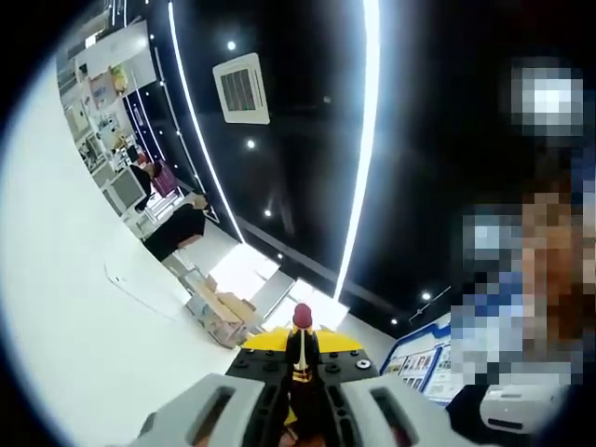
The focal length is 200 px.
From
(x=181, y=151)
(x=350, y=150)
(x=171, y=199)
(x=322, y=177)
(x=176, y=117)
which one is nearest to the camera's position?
(x=350, y=150)

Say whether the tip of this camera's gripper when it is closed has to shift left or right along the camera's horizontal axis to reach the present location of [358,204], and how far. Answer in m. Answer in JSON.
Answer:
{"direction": "right", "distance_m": 0.689}

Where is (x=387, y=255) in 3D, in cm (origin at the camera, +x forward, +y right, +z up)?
(306.7, 145.3, -32.9)

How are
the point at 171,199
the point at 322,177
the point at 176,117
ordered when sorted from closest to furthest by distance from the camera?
the point at 322,177, the point at 176,117, the point at 171,199

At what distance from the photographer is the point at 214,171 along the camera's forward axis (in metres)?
4.30

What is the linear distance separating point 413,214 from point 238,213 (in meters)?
4.34

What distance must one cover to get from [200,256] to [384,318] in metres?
5.97

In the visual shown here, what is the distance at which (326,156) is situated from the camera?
2484 millimetres

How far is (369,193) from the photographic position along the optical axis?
8.225ft

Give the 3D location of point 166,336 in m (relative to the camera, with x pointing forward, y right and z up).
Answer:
(0.280, -0.264, -0.197)

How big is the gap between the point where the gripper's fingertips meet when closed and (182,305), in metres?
0.72

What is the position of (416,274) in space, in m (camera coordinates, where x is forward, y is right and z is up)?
(2.904, 1.975, -0.654)

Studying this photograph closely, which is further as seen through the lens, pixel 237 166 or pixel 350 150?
pixel 237 166

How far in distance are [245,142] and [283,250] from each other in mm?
2896

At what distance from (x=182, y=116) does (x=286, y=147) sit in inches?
122.30

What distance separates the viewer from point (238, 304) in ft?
2.65

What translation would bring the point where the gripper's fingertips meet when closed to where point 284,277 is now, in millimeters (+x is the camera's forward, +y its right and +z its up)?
(5885, -520, -1254)

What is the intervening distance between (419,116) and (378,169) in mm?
875

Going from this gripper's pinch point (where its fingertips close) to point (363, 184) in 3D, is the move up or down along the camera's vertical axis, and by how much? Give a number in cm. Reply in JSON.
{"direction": "up", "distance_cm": 60.7}

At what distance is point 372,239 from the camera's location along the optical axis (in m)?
3.04

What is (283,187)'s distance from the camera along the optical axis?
341.6 cm

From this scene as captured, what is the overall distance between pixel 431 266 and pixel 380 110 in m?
2.40

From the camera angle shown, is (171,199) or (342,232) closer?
(342,232)

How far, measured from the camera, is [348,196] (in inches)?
108.08

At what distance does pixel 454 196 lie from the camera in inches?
68.89

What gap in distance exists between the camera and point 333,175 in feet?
8.64
